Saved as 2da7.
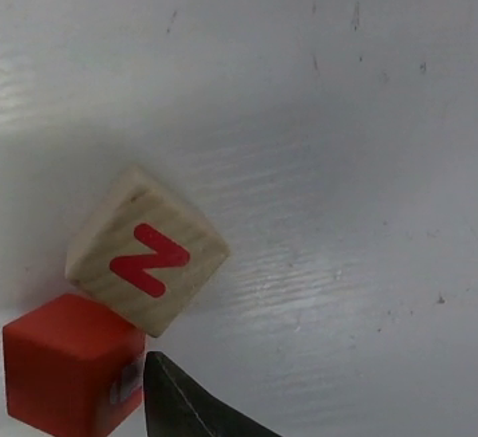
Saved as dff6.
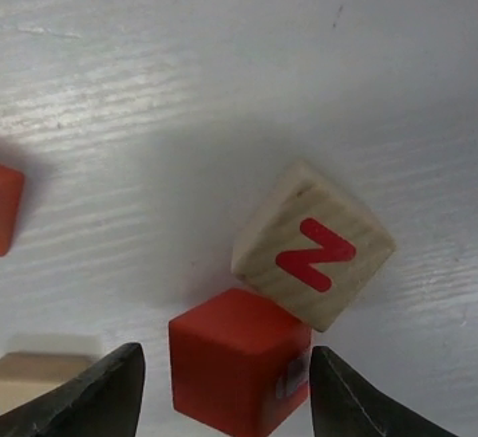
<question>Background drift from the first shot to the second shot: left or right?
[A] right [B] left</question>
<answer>A</answer>
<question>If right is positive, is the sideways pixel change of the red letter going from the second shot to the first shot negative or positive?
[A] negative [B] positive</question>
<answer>A</answer>
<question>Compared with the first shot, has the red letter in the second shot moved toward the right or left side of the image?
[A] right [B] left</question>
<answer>A</answer>
